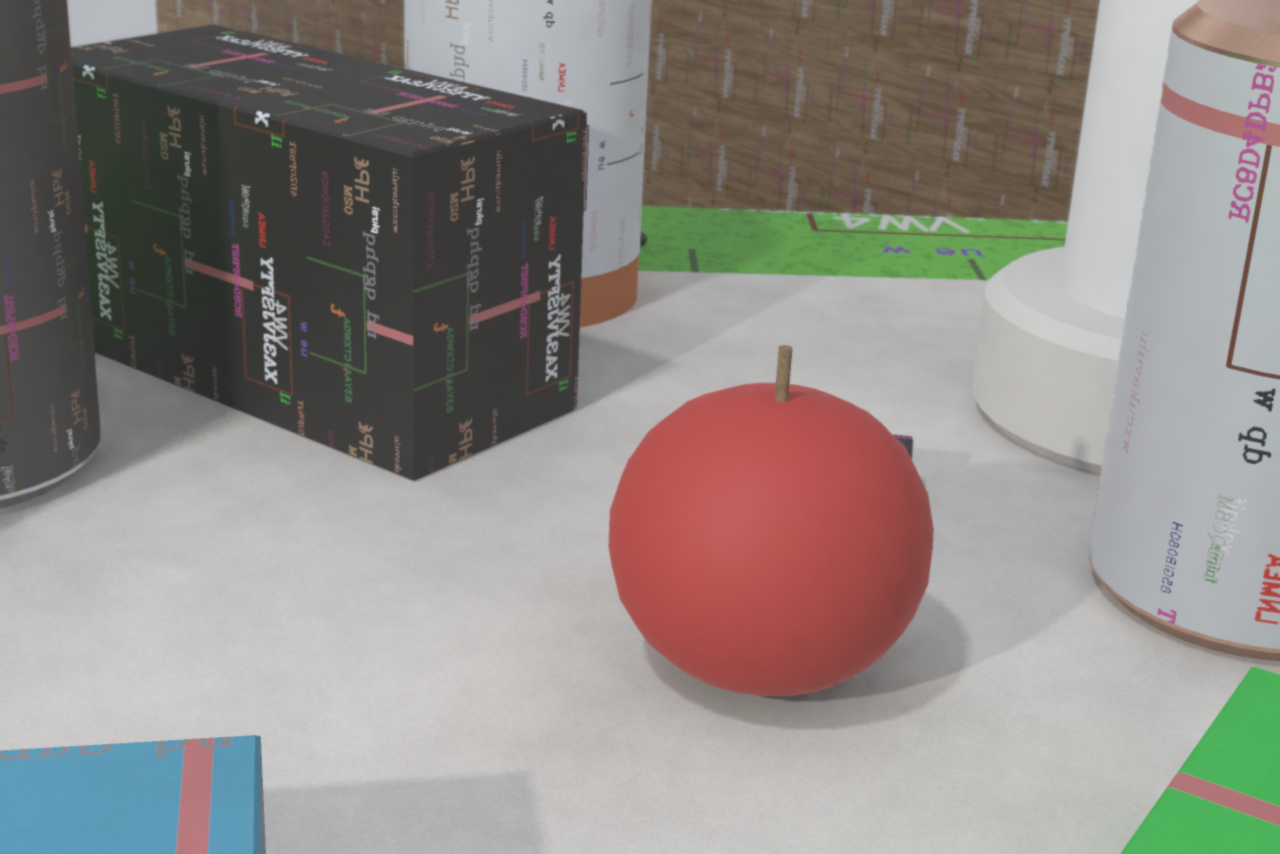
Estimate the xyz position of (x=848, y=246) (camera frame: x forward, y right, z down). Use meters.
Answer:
(0.606, 0.069, -0.060)

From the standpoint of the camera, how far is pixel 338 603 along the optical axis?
369mm

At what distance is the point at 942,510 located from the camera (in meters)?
0.422

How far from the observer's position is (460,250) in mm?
413

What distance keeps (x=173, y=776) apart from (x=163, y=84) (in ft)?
0.767

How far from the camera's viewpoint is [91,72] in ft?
1.483

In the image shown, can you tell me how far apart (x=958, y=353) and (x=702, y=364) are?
75 mm

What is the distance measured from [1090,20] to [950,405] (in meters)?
2.661

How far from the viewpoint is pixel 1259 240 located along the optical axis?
0.333 metres

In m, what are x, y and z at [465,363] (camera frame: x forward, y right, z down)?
(0.425, -0.041, -0.015)

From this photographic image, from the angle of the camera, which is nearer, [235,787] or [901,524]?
[235,787]

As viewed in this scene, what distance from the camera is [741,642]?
0.319 m

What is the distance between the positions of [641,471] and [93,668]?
11.0 cm

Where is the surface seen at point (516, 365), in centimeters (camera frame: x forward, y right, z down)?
(44.1, -3.0, -1.5)

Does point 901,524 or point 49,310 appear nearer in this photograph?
point 901,524

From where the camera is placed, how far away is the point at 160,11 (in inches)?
201.89

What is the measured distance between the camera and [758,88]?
3545 millimetres

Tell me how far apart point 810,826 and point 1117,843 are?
51mm

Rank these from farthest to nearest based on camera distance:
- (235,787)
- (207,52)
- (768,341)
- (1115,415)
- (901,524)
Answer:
(768,341) → (207,52) → (1115,415) → (901,524) → (235,787)

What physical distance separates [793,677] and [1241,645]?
0.322 ft

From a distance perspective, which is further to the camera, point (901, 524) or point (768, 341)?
point (768, 341)

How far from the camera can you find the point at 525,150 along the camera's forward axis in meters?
0.421

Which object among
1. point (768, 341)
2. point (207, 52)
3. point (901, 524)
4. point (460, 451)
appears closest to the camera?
point (901, 524)
